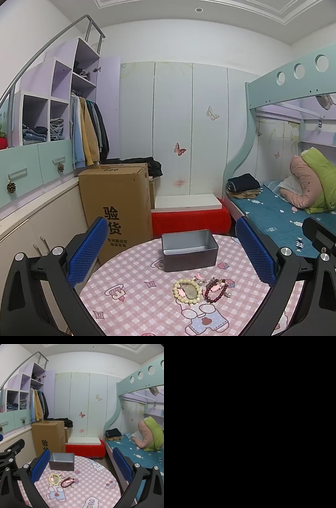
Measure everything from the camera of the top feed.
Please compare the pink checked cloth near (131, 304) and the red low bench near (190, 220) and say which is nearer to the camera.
the pink checked cloth
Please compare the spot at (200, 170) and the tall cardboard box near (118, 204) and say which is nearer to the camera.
the tall cardboard box near (118, 204)
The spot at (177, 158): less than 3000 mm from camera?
yes
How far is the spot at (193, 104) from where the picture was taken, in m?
1.567 m
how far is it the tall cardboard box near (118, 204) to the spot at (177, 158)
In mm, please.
877 mm
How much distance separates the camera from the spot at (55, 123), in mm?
907 mm
